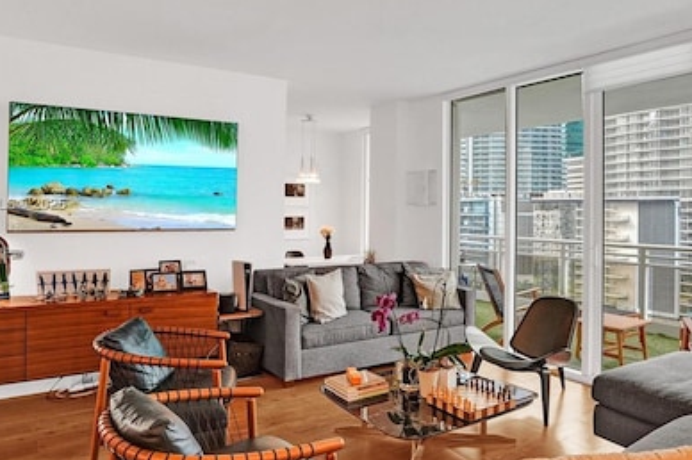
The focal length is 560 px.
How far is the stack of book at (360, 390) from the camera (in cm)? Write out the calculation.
Edge pixels: (322, 392), (387, 381)
Physical span: about 36.0 cm
Span in pixels = sqrt((387 - 322)^2 + (392 - 381)^2) = 66 px
Distance from the camera = focal length * physical span / span in pixels = 560 * 36.0 / 66 = 305.5 cm
